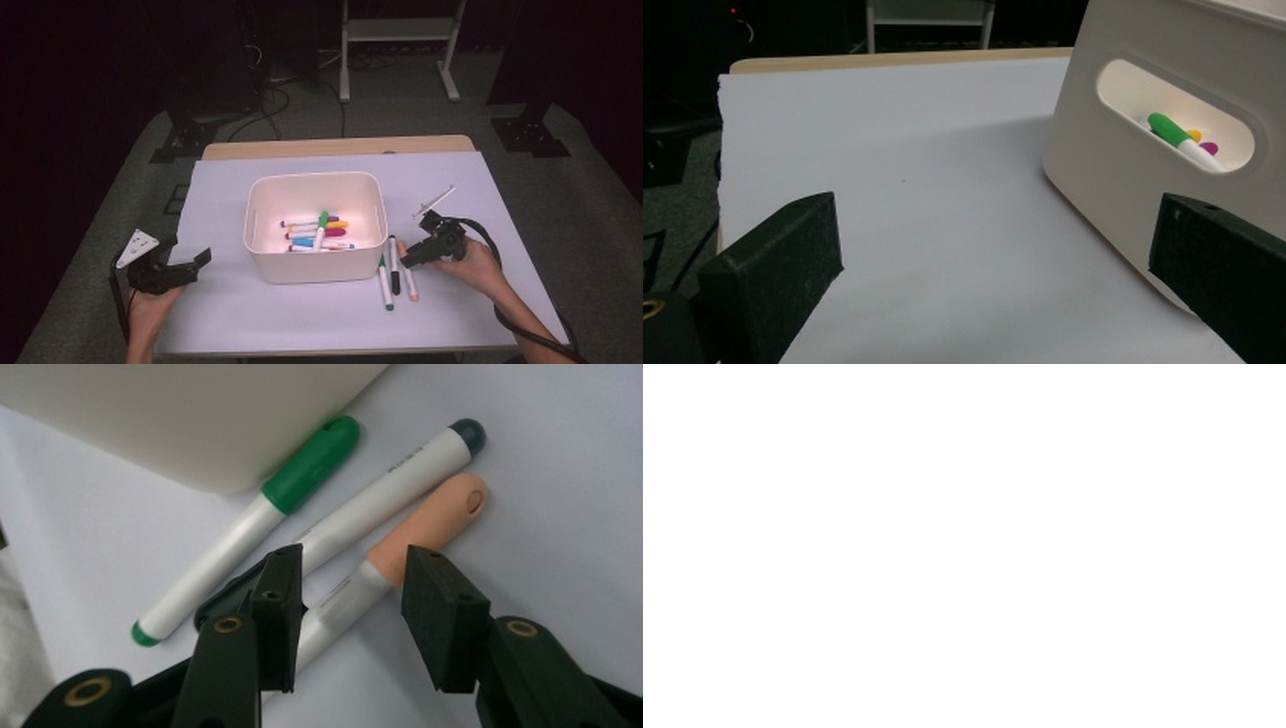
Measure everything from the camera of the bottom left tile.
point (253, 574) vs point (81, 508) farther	Point (81, 508).
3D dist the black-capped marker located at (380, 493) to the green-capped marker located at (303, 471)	3.2cm.
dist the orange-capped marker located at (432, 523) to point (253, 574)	6.6cm.
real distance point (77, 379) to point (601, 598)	15.7cm.
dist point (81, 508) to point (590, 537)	24.5cm.
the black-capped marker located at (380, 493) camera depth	12.3cm.
